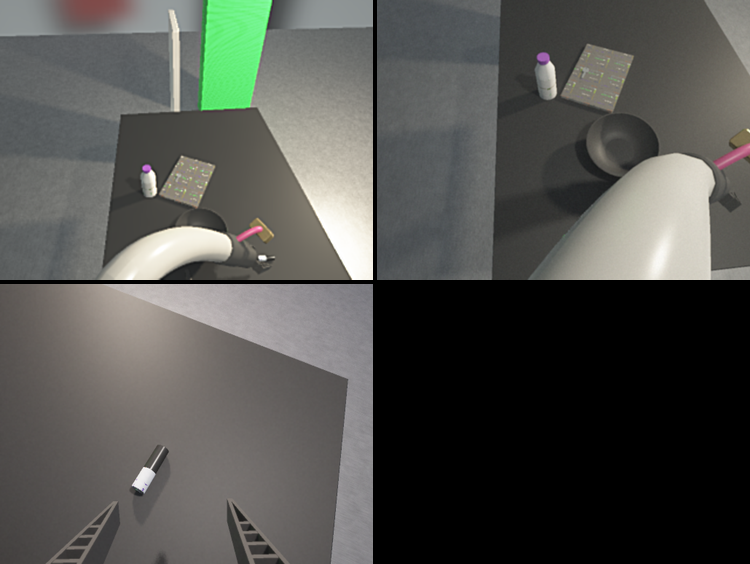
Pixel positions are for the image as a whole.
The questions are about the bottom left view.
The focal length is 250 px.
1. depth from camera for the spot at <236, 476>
10.4 in
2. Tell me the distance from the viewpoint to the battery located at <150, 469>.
9.5 in
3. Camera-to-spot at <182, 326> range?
14.6 in
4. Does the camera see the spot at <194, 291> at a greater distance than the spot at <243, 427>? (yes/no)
Yes
